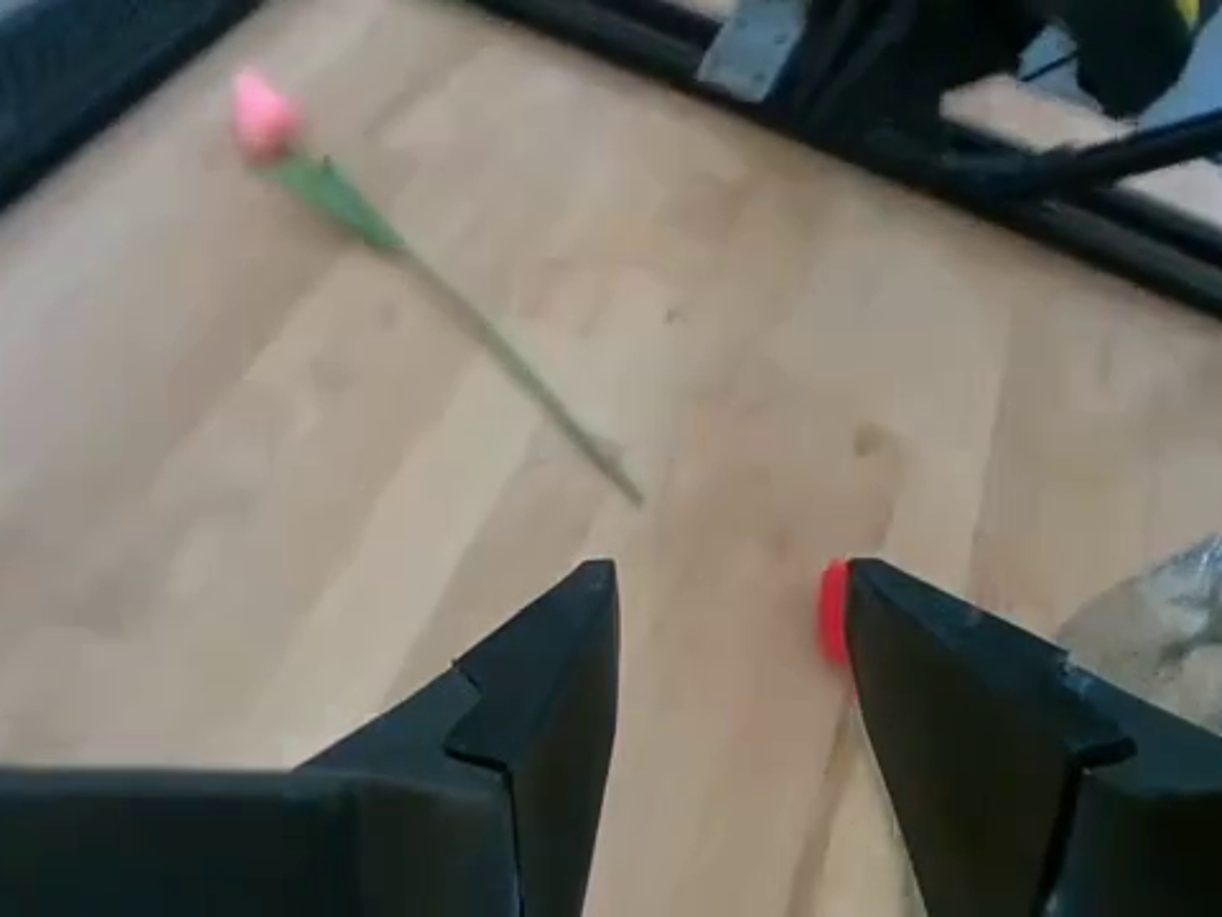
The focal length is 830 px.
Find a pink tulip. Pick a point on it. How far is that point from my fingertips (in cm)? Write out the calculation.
Where the fingertips would meet: pixel (732, 611), depth: about 11.0 cm
Pink tulip: pixel (268, 123), depth: about 46.9 cm
Forward = object depth - fingertip depth = 46.9 - 11.0 = 35.9 cm
Right of the fingertips: about -23.2 cm
Down from the fingertips: about -21.6 cm
Distance = sqrt(forward^2 + right^2 + down^2) = sqrt(35.9^2 + (-23.2)^2 + (-21.6)^2) = 47.9 cm
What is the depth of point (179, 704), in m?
0.332
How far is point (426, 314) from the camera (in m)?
0.447
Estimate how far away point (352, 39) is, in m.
0.545
